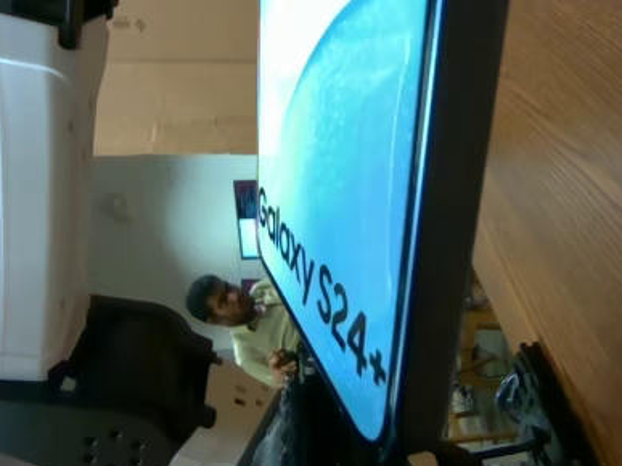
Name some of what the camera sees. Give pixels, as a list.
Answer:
- phone (346, 145)

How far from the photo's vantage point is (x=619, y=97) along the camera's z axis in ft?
1.227

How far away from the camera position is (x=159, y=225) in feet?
12.942

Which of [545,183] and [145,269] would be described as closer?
[545,183]

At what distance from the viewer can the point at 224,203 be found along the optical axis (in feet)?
12.599

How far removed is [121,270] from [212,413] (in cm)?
402.4

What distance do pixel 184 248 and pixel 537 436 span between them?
370.9 centimetres

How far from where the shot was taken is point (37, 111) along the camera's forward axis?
8.39 inches

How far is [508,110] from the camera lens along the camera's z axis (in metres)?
0.561

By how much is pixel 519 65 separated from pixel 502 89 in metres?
0.049

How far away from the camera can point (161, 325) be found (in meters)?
0.338

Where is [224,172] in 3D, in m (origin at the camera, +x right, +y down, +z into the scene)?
(-0.614, -0.434, 3.765)

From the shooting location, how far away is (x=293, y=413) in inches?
3.21

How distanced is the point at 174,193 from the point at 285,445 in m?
3.922

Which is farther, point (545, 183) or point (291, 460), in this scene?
point (545, 183)

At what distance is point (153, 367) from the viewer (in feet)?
1.025

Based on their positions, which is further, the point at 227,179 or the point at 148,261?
the point at 148,261

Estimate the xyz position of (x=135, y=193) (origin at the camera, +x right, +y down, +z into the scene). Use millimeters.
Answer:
(-1274, -291, 3882)
